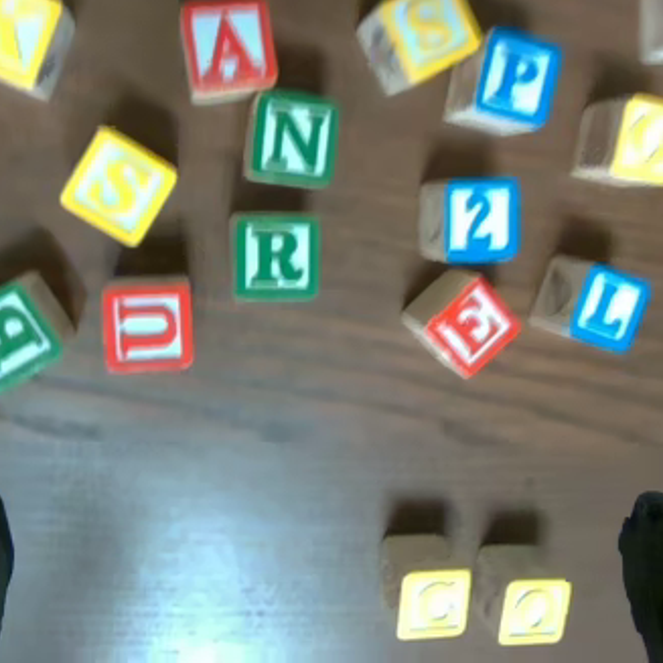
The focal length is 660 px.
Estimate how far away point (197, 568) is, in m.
0.282
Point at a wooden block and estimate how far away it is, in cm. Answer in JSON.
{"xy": [11, 331], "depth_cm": 22.4}
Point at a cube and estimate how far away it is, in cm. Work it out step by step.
Location: (118, 187)
Opposite edges: (80, 163), (159, 209)
Apparent span = sqrt((159 - 80)^2 + (209 - 163)^2) = 91 px
True span ≈ 3.0 cm
Depth = focal length * true span / apparent span = 660 * 3.0 / 91 = 21.8 cm
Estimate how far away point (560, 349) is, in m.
0.300
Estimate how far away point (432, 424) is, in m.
0.293
